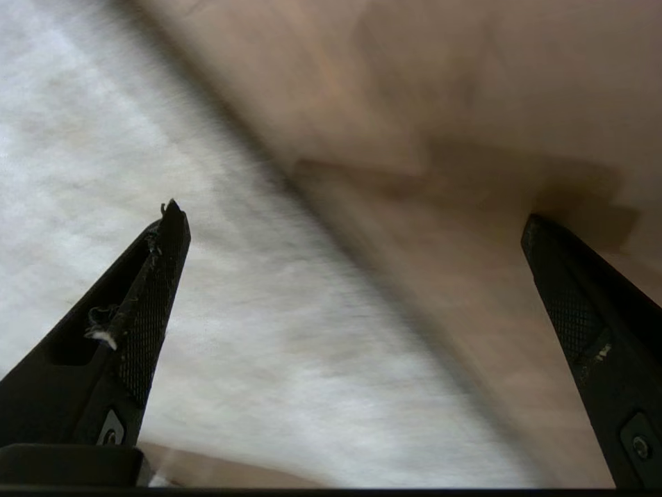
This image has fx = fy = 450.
Is the distance from the camera to the spot at (419, 295) greater than the distance to the spot at (522, 34)? True or false? true
Give the 3D distance separating the spot at (158, 82) and the spot at (419, 295). Give it in inches. Just the number. 4.4
Estimate the real-world distance between the spot at (522, 34) and the spot at (454, 318). Give it in inches. Just the number. 4.1
Guess how far the spot at (335, 263) is from the lens. Give it in inches. Just the number. 6.5
depth of the spot at (158, 82)
Give it in inches. Just the number. 5.2
Distance of the spot at (454, 318) from the lens in inches? Just the number. 6.6
